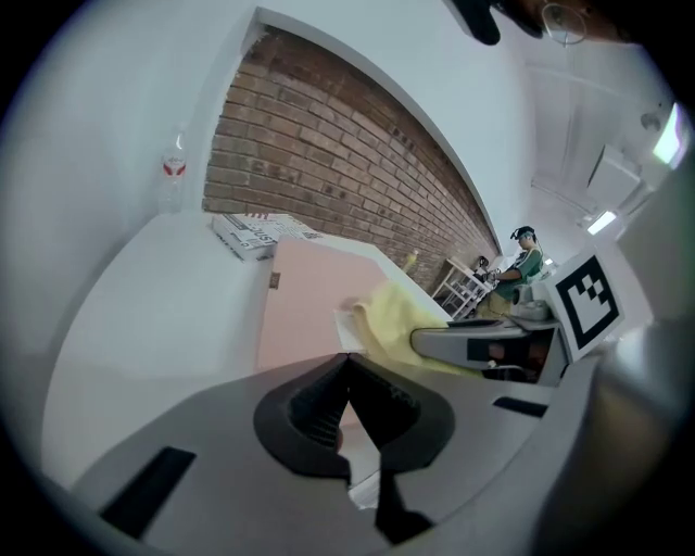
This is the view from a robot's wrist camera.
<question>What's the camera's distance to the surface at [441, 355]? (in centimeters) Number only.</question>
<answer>11.9</answer>
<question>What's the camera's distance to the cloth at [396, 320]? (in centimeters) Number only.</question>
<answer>16.3</answer>
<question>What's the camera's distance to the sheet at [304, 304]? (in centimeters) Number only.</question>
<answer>18.8</answer>
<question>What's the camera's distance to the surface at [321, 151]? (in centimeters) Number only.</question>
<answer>57.1</answer>
